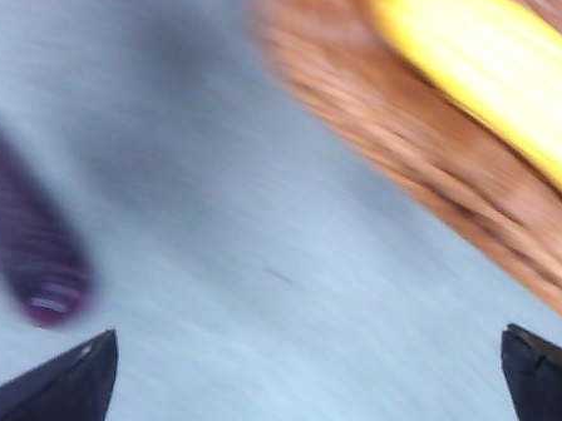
To centre the corn in the shot, which way should the camera pan, right or left? -> right
To get rid of the corn with a single half-width crop, which side should I cut away, left or right? -> right
Does dragging the eggplant rightward take it away from the middle of the image? -> no
If this photo were rotated 90 degrees counterclockwise, would the eggplant end up nearer the bottom or top? -> bottom
Which has less clearance from the photo's bottom edge, the eggplant or the corn? -> the eggplant
